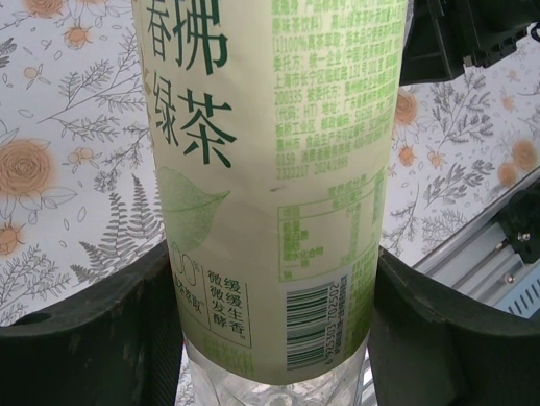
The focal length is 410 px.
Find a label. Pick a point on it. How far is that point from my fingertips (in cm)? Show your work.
Where the fingertips would meet: at (273, 242), depth ≈ 14.9 cm
Label: at (270, 43), depth ≈ 6.3 cm
Ahead = object depth − fingertip depth = 6.3 − 14.9 = -8.6 cm
Right of the fingertips ≈ -0.1 cm
Down from the fingertips ≈ -4.1 cm
Total distance = √(ahead² + right² + down²) = √((-8.6)² + (-0.1)² + (-4.1)²) = 9.5 cm
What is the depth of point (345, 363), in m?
0.107
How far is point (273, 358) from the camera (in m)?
0.095
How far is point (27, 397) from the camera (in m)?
0.057
